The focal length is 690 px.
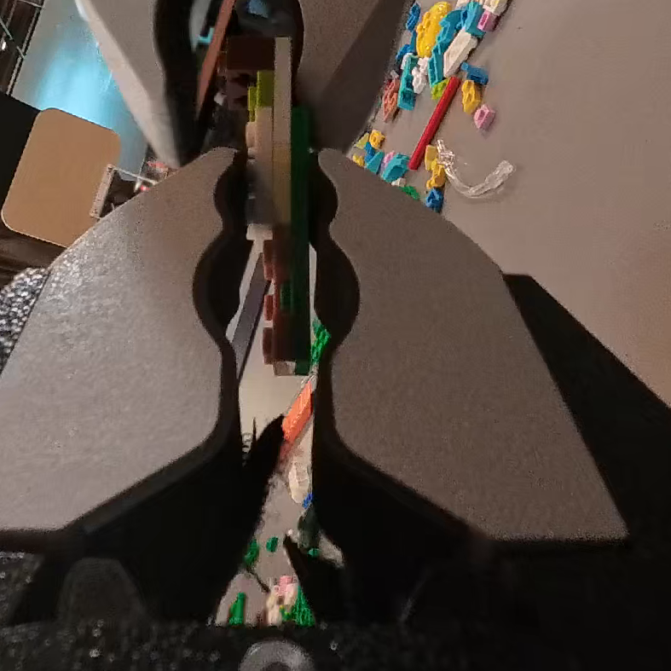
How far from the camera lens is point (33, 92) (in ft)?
12.106

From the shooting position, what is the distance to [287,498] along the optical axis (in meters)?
0.386

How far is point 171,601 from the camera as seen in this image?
0.734 feet

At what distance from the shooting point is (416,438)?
0.252 ft
